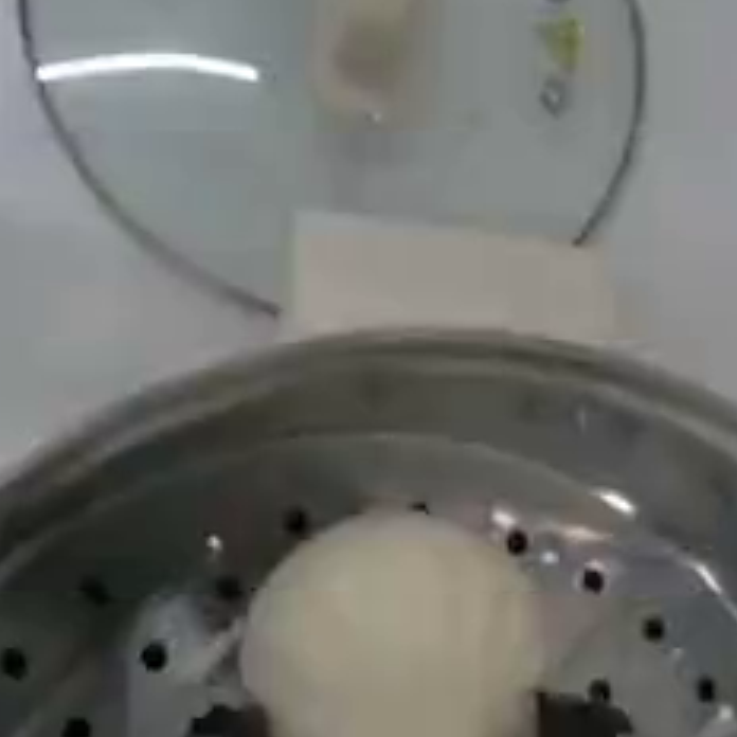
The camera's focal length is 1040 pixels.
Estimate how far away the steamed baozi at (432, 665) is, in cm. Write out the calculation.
Real size ~ 6.4 cm
Edge pixels: (239, 665), (544, 665)
Apparent size = 544 - 239 = 305 px
Depth = focal length * real size / apparent size = 1040 * 6.4 / 305 = 21.8 cm
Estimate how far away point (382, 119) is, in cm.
46.6
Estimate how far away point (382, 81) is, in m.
0.45
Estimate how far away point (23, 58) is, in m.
0.44
